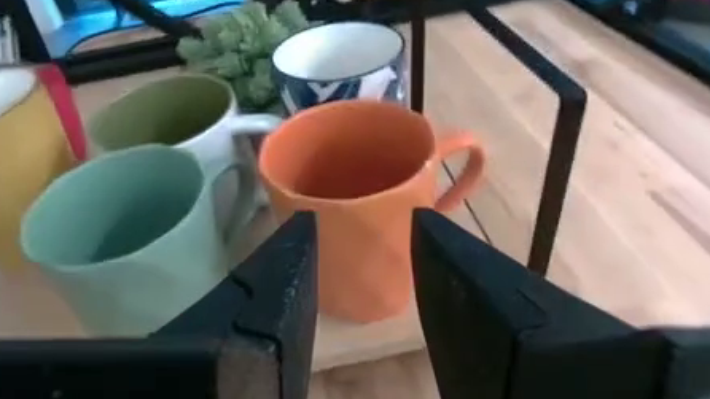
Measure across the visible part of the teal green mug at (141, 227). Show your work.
Physical size ≈ 8.4 cm
Opposite edges: (63, 295), (210, 169)
Size in pixels = √((210 − 63)² + (295 − 169)²) = 194 px
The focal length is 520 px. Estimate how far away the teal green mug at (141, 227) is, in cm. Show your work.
Distance from the camera = focal length × physical size / size in pixels = 520 × 8.4 / 194 = 22.5 cm
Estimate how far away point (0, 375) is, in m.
0.035
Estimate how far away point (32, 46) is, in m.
0.677
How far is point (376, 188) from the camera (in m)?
0.300
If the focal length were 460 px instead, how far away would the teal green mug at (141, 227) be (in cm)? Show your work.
Distance from the camera = focal length × physical size / size in pixels = 460 × 8.4 / 194 = 19.9 cm
